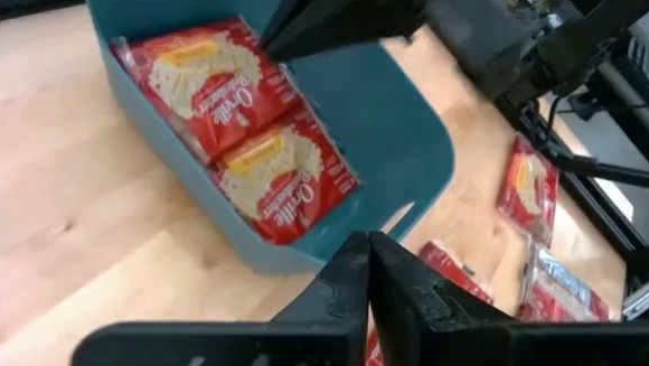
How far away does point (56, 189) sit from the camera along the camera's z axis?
0.852 feet

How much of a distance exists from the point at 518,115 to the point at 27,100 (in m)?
0.637

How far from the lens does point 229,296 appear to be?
28.5cm

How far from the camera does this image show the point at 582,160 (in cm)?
57.7

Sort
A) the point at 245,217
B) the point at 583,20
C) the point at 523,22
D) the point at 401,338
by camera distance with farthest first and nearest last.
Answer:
the point at 583,20
the point at 245,217
the point at 523,22
the point at 401,338

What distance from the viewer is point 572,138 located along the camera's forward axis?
2.243ft

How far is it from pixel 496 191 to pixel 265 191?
35.7cm

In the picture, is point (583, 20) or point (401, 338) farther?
point (583, 20)

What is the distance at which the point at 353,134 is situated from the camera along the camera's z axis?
369mm

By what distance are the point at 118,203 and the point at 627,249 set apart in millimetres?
758

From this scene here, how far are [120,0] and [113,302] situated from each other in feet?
0.712

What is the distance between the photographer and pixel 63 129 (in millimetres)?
278

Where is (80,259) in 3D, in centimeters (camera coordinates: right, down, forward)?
(-16.7, 5.2, 24.9)

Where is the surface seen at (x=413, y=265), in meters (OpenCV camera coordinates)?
(0.020, 0.018, 0.079)

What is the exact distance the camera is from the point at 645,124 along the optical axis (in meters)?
0.785

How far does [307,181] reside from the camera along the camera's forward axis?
33.9 centimetres

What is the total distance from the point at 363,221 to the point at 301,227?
0.066 metres

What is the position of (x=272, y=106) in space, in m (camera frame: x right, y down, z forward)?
(-0.048, -0.070, 0.339)

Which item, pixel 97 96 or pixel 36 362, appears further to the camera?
pixel 97 96

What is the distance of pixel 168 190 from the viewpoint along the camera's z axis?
0.296 metres

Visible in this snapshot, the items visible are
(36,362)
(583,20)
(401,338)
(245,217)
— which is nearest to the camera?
(401,338)

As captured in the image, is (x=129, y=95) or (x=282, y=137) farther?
(x=282, y=137)

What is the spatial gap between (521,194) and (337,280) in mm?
527
